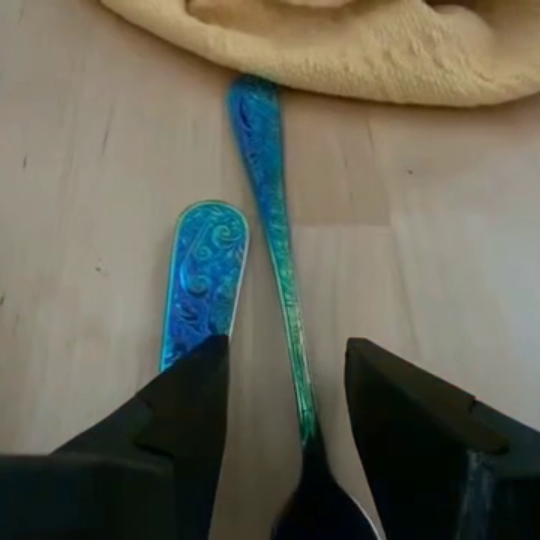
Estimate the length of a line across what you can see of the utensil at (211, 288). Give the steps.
True size ~ 1.7 cm
Opposite edges: (169, 282), (237, 292)
Size in pixels = sqrt((237 - 169)**2 + (292 - 282)**2) = 69 px
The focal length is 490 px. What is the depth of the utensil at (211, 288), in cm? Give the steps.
Depth = focal length * true size / size in pixels = 490 * 1.7 / 69 = 12.1 cm
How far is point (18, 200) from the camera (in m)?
0.133
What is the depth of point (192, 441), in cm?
6.8
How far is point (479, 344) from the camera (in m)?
0.114
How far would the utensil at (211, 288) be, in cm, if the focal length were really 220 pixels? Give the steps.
Depth = focal length * true size / size in pixels = 220 * 1.7 / 69 = 5.4 cm
